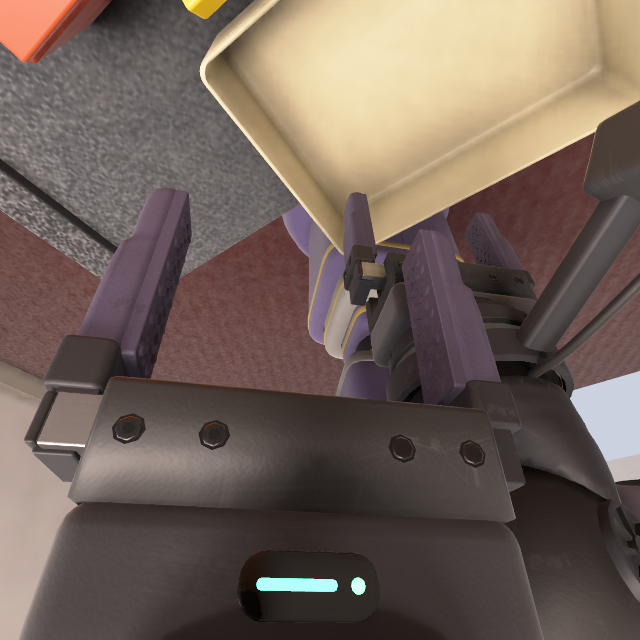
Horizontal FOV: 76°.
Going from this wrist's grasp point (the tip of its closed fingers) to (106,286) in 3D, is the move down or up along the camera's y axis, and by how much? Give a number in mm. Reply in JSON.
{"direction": "down", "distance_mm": 20}

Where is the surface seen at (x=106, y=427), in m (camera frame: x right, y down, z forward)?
(-0.033, 0.017, 0.062)

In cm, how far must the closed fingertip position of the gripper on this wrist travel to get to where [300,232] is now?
90.9

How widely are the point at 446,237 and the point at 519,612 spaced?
95mm

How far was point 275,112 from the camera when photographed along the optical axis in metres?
0.304

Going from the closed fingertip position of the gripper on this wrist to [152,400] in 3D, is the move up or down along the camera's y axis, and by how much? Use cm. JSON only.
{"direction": "down", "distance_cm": 4.1}

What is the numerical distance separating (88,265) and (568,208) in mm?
1288

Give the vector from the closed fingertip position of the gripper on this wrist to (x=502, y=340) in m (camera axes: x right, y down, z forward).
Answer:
(0.067, 0.035, 0.012)

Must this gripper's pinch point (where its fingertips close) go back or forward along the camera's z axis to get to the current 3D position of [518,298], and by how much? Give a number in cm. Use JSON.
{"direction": "forward", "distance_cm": 5.3}

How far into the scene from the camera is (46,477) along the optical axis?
1715 millimetres

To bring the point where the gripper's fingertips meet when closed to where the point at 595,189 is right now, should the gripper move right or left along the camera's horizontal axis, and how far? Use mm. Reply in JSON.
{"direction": "right", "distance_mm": 82}

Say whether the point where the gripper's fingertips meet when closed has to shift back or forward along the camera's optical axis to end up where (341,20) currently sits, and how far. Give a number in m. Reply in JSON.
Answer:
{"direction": "forward", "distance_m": 0.135}

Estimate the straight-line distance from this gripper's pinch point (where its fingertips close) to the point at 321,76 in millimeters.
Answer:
214

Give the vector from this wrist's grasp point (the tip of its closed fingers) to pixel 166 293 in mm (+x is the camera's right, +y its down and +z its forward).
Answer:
(-34, 21, -25)

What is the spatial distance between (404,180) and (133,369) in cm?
31.0

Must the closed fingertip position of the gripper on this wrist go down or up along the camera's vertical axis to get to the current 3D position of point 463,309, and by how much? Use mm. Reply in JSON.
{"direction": "down", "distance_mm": 25}

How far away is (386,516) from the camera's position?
6.3 centimetres

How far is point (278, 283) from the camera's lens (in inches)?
55.64

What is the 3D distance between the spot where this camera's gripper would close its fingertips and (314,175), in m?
0.232

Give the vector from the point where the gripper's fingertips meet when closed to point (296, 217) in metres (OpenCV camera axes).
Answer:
(-0.052, -0.220, 0.855)
